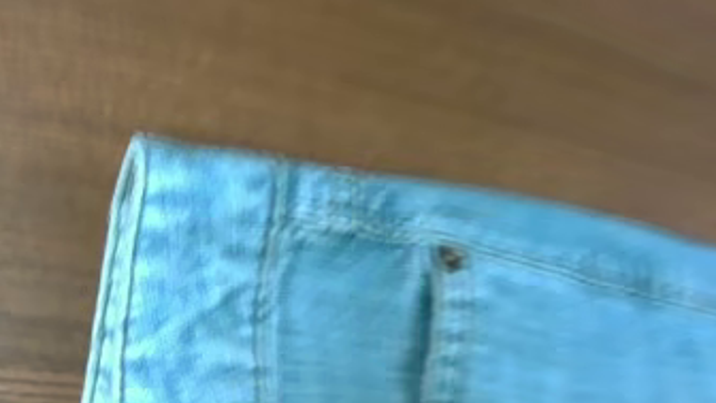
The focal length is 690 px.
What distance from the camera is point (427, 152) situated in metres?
0.237

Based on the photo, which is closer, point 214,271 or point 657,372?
point 214,271

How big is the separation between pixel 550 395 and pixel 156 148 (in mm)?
144

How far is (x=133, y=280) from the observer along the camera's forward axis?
181 millimetres

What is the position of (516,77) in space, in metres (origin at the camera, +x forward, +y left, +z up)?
(0.266, -0.057, 0.045)

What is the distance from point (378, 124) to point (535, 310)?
3.12 inches

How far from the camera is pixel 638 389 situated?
0.776 feet

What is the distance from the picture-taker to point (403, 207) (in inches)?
8.75

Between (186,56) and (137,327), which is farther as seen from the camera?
(186,56)

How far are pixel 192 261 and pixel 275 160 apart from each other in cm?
4.2

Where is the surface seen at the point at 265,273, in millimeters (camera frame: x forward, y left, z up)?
(194, 27, -21)

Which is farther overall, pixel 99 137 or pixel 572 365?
pixel 572 365

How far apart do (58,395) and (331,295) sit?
0.080 metres

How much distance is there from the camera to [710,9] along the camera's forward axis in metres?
0.325

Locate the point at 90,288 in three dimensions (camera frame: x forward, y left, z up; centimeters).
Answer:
(17.7, 7.1, -2.3)

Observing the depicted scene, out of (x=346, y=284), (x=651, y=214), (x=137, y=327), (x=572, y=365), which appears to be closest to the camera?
(x=137, y=327)

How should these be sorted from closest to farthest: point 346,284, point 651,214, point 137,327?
point 137,327 → point 346,284 → point 651,214

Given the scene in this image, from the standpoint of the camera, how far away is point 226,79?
0.217 metres

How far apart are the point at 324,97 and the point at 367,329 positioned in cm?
7.7

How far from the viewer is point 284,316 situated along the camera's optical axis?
0.192m

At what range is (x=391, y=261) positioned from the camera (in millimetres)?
213

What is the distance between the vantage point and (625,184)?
26.8 centimetres

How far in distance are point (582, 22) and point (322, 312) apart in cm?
16.9
